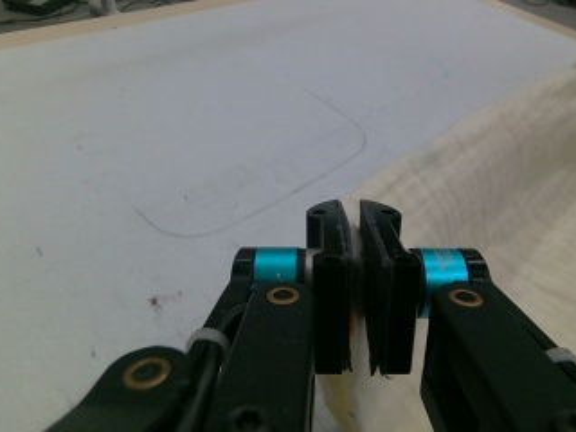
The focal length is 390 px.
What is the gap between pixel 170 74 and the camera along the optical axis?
280mm

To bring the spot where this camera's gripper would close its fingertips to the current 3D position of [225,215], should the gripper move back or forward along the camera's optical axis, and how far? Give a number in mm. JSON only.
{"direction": "forward", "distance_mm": 81}

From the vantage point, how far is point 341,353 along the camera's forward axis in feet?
0.259

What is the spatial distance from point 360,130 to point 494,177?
0.308 ft

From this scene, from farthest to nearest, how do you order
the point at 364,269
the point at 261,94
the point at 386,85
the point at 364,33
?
the point at 364,33 → the point at 386,85 → the point at 261,94 → the point at 364,269

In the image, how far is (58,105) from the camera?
0.802 feet

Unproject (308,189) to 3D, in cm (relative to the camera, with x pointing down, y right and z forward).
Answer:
(-1.4, 1.2, 21.0)

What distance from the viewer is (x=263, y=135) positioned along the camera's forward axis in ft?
0.786

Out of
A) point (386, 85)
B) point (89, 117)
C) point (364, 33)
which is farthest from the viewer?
point (364, 33)

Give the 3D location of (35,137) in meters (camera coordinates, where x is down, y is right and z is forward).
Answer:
(-0.043, -0.139, 0.222)

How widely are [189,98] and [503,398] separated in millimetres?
253

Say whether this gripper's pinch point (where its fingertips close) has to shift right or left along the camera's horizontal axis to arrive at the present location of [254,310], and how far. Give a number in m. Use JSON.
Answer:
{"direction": "left", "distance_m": 0.022}

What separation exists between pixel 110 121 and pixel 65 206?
70 millimetres

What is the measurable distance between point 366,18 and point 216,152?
0.838ft

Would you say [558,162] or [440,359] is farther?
[558,162]

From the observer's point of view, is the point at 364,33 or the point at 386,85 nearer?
the point at 386,85

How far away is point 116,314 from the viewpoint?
6.10 inches

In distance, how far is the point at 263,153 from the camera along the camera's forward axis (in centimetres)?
22.8

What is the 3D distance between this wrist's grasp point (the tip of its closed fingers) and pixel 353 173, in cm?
11.5

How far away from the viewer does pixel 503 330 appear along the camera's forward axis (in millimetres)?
60

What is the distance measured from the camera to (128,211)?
19.1cm

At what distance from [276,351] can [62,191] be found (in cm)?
17.9

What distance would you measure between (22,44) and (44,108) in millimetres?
92

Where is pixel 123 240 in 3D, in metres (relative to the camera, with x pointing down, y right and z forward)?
(0.011, -0.073, 0.179)

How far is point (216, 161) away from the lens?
0.724ft

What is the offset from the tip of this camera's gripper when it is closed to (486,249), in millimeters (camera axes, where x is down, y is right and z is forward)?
(9, 79, 70)

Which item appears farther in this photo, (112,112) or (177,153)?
(112,112)
